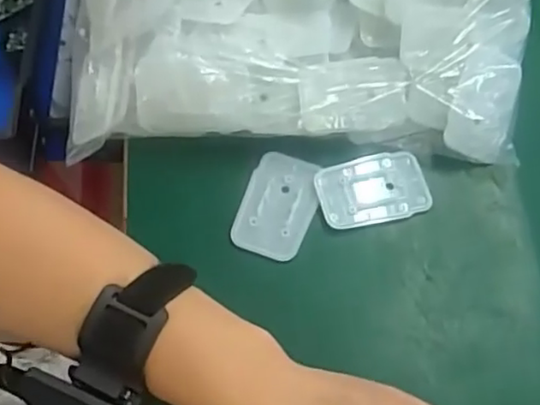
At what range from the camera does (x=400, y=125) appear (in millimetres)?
401

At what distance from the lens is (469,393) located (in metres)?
0.345

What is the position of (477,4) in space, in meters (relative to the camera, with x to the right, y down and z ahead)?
(0.129, -0.123, 0.390)

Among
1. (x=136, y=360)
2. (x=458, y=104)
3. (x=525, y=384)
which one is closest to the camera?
(x=136, y=360)

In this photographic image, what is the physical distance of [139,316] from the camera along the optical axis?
0.293 m

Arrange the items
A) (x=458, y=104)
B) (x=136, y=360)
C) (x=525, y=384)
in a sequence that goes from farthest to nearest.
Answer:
(x=458, y=104) > (x=525, y=384) > (x=136, y=360)

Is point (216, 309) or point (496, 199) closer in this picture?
point (216, 309)

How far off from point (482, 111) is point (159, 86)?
0.649 ft

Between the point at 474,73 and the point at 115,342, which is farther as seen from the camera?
the point at 474,73

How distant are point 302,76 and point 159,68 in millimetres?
86

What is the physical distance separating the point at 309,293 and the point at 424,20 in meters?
0.186

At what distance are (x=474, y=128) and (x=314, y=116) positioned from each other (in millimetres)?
99

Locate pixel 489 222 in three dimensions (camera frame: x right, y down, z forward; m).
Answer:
(0.135, 0.012, 0.385)

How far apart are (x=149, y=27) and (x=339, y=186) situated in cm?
15.5

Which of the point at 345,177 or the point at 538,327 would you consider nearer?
the point at 538,327

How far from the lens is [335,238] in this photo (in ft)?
1.262

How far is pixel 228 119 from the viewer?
391 mm

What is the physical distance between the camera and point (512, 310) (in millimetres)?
360

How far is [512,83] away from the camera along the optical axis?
0.397m

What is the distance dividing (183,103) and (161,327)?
15.1 centimetres

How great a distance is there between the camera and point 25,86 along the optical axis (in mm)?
544

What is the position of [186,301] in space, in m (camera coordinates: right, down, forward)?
(-0.041, 0.049, 0.307)

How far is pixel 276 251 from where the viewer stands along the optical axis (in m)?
0.381
